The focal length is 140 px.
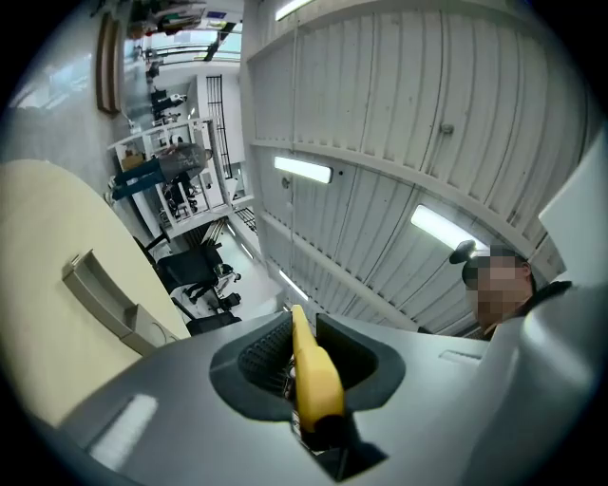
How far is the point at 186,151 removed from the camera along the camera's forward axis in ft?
5.29

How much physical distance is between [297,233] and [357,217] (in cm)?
165.0

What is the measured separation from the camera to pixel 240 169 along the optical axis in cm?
825.9

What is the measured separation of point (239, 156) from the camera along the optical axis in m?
7.54

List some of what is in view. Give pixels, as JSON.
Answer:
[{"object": "box", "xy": [104, 299]}, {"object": "knife", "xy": [313, 375]}]

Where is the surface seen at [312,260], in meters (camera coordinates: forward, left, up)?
(3.410, -0.223, -0.424)

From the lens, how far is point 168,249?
2.37 meters

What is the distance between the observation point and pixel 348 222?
7.077 feet

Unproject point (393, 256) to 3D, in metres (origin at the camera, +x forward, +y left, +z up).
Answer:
(1.792, -1.255, -0.192)

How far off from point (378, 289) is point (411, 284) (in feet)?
2.01

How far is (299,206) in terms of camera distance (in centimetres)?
287.7

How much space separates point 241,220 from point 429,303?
23.544 ft

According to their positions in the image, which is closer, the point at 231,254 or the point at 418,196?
the point at 418,196

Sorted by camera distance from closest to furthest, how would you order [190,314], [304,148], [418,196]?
1. [190,314]
2. [418,196]
3. [304,148]

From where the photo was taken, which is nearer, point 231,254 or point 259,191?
point 259,191

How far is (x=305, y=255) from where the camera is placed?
3.54m

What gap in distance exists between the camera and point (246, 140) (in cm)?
285.2

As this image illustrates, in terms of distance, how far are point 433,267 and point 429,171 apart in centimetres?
111.3
